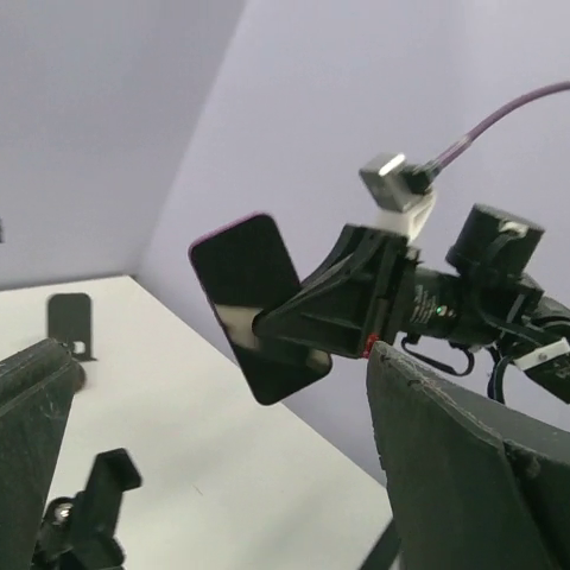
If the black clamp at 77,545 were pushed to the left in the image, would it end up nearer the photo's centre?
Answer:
no
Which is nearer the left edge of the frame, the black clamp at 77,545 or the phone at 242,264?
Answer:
the black clamp
